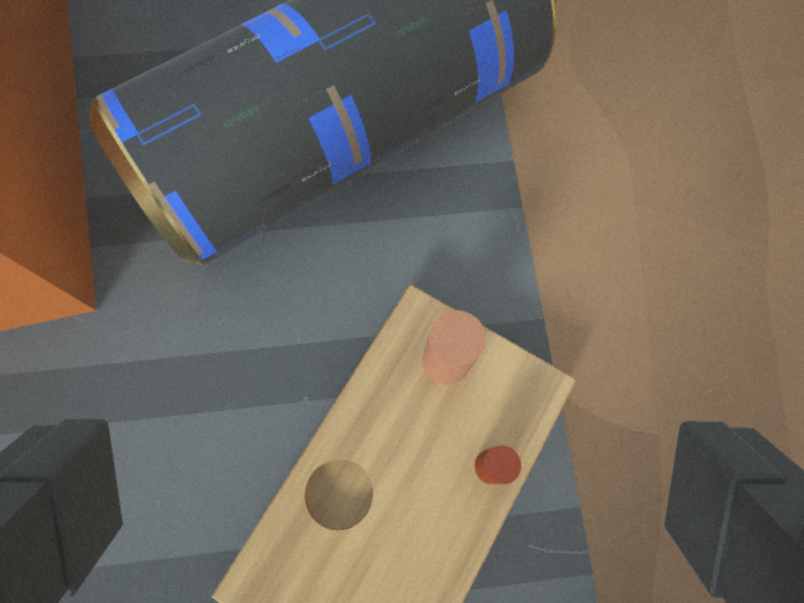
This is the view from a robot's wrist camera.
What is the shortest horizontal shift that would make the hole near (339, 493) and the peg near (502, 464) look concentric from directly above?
4.3 cm
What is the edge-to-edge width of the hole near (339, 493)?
1.9 cm
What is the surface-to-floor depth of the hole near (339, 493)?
0.6 cm
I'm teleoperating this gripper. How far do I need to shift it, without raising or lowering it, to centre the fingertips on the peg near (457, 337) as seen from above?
3.7 cm
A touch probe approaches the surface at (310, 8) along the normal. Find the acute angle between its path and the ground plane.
73 deg
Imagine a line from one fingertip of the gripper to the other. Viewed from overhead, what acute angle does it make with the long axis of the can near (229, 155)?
34 deg
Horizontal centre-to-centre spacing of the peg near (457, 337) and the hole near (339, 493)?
4.8 cm
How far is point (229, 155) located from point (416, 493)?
10.2 cm
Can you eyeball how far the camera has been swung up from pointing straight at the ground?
17 deg
